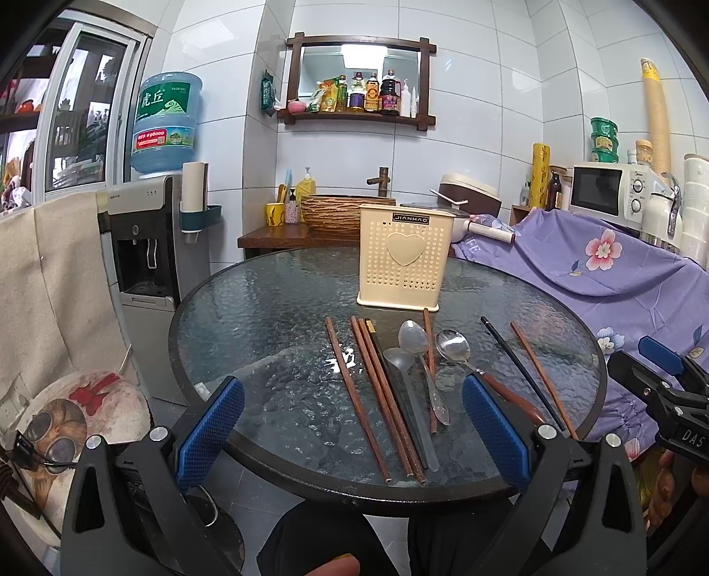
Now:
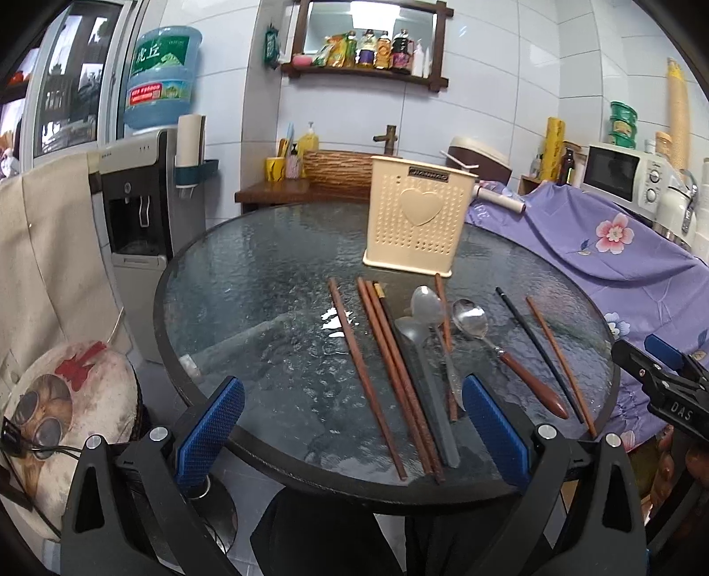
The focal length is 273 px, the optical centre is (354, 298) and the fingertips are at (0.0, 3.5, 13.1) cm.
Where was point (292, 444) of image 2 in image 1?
[292, 453]
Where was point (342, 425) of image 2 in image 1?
[335, 438]
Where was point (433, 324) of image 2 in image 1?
[418, 353]
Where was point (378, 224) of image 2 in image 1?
[368, 267]
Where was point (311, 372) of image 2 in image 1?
[309, 396]
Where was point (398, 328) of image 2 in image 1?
[386, 357]
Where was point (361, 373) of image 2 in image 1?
[353, 395]
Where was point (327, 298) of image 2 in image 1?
[324, 334]
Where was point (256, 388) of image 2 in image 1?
[262, 410]
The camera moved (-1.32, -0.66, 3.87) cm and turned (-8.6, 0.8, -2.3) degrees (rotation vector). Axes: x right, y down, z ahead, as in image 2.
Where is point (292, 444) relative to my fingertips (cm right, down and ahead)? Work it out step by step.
In image 1: (292, 453)
Lens distortion: too large to triangulate
Estimated depth ≈ 15.4 cm
Right of the camera ≈ -3.9 cm
Down from the camera ≈ 9.4 cm
Offset = (right, down, depth) − fingertips = (-3.9, 9.4, 15.4) − (0.0, 3.5, 13.1) = (-3.9, 5.9, 2.3) cm
Between the fingers? no
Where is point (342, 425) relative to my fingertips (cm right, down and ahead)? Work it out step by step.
In image 1: (335, 438)
Lens distortion: too large to triangulate
Estimated depth ≈ 17.1 cm
Right of the camera ≈ -0.8 cm
Down from the camera ≈ 8.7 cm
Offset = (right, down, depth) − fingertips = (-0.8, 8.7, 17.1) − (0.0, 3.5, 13.1) = (-0.8, 5.2, 4.0) cm
Between the fingers? no
